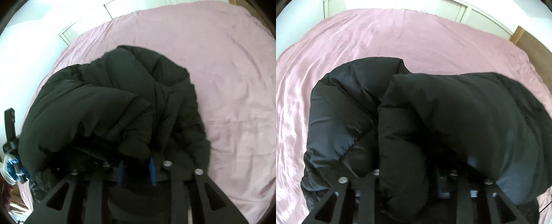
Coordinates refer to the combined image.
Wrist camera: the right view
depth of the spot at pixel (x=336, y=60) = 9.5 in
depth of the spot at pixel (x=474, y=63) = 15.2 in
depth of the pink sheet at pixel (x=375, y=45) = 11.9 in
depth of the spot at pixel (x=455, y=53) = 15.1 in
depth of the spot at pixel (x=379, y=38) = 13.1 in
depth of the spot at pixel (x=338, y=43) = 11.2 in
